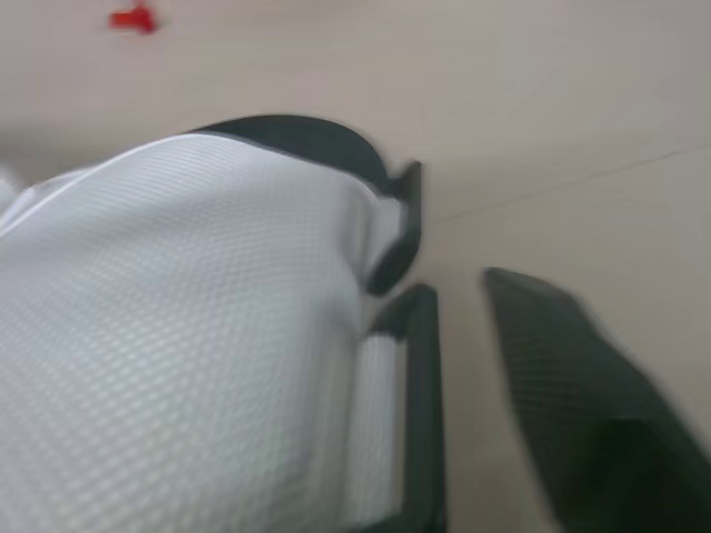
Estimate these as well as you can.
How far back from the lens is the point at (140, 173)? approximately 10.4 centimeters
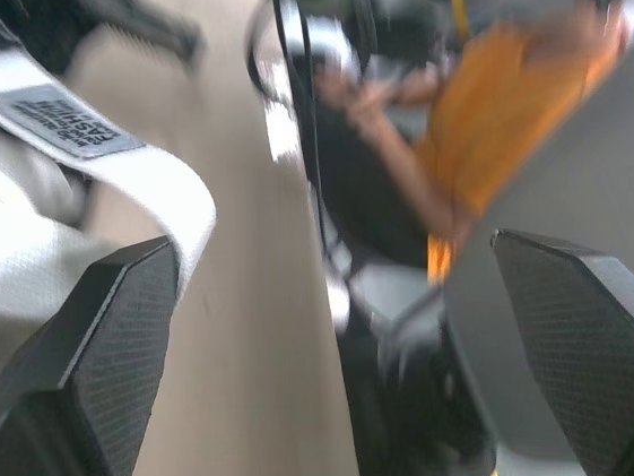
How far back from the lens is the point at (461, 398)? approximately 32.4 centimeters
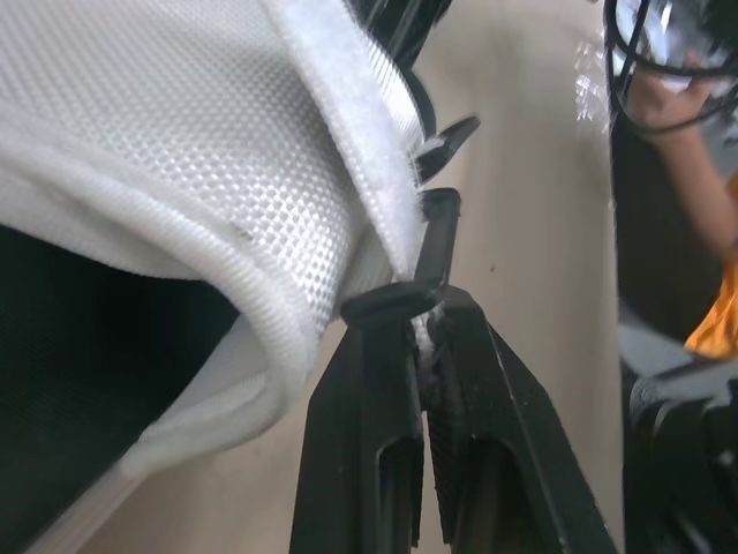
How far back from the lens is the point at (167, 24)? approximately 7.9 centimeters
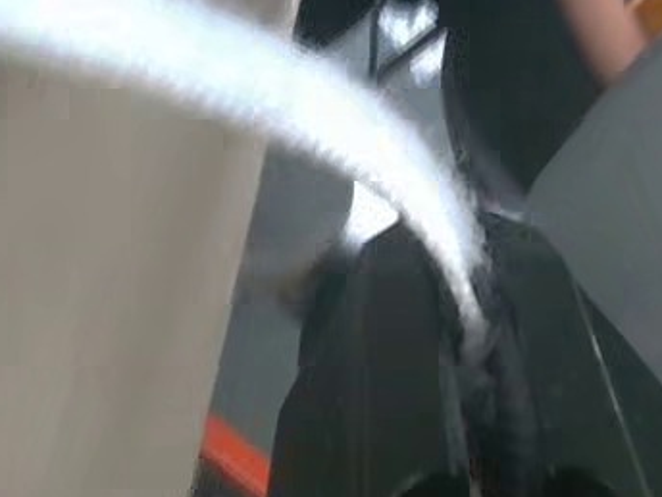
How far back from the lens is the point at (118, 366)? approximately 18.8 centimeters
